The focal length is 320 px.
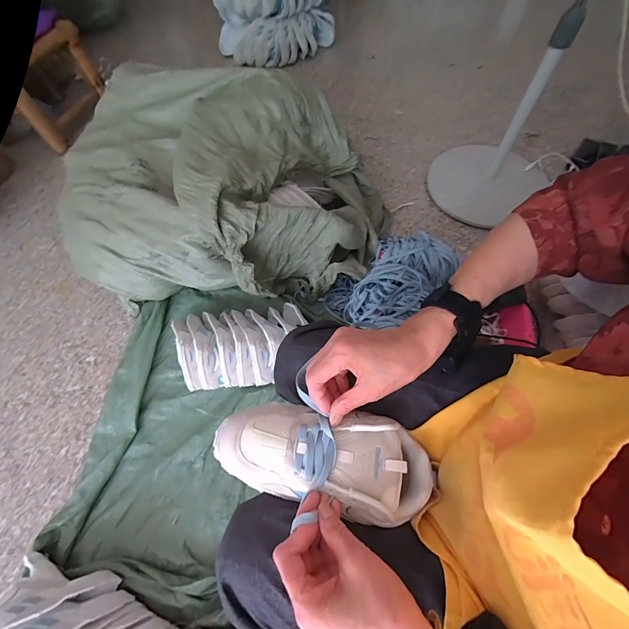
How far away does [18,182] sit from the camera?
118.3 centimetres

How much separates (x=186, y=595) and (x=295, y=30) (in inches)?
75.09

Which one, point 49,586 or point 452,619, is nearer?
point 452,619

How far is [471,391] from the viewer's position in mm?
361

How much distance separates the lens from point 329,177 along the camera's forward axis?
984 mm

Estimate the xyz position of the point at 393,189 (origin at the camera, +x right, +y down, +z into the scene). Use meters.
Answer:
(0.293, -0.465, 1.198)

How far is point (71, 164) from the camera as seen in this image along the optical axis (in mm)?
849

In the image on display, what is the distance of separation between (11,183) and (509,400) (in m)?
1.672

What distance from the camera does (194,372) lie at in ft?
2.348

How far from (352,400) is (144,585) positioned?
62.7 centimetres

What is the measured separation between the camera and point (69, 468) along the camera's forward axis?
754 millimetres

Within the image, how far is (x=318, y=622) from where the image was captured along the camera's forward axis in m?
0.235

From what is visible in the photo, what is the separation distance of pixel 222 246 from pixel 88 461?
0.581 m

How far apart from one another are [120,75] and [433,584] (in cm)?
125.9

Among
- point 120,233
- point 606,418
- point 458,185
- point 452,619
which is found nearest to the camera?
point 606,418

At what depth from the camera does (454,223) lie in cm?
111.3

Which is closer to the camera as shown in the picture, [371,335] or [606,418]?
[606,418]

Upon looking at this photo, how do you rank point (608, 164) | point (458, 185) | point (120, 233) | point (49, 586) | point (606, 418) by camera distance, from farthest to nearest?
point (458, 185) → point (120, 233) → point (49, 586) → point (608, 164) → point (606, 418)

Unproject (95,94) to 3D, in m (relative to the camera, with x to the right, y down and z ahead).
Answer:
(-0.873, -0.875, 1.277)

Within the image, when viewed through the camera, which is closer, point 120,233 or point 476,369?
point 476,369

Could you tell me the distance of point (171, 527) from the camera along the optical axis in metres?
0.682

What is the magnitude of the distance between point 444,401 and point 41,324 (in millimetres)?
1105

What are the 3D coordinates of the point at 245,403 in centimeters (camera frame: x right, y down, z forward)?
(-17.0, 21.9, 78.8)
